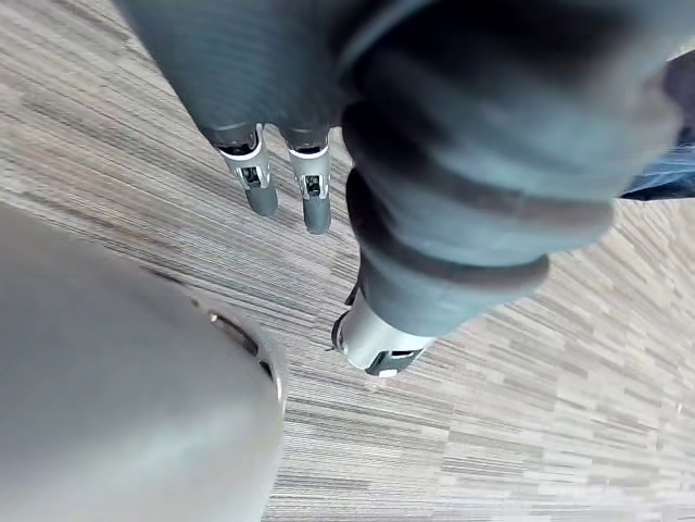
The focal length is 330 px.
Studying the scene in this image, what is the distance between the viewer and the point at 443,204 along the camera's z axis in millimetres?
62

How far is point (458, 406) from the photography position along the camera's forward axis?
81.9cm

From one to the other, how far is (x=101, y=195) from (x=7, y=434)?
19.68 inches

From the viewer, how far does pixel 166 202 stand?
0.518 m

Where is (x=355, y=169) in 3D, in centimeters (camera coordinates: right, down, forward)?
(0.0, -2.4, 7.7)

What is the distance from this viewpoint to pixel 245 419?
0.593 ft

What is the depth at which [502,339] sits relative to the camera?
0.903 metres

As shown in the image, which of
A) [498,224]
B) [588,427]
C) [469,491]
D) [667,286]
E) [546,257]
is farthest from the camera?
[667,286]

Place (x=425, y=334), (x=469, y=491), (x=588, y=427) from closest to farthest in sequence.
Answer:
(x=425, y=334) → (x=469, y=491) → (x=588, y=427)

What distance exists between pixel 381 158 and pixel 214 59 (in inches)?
1.53

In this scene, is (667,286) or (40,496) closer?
(40,496)

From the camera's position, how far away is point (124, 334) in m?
0.143

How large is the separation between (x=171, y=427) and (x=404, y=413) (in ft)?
2.212

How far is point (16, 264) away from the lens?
4.89 inches

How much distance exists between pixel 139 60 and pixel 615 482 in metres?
1.795

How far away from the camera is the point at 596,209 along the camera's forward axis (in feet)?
0.226

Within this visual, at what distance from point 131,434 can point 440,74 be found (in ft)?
0.505

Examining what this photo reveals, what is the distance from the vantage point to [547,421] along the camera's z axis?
99.1cm

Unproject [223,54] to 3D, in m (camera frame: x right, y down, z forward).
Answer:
(-0.026, -0.043, 0.064)

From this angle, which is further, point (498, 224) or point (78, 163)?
point (78, 163)

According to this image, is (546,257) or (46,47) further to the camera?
(46,47)

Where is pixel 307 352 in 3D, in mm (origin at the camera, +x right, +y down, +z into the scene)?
(-94, 153, 628)

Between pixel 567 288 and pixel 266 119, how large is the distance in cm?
120.4
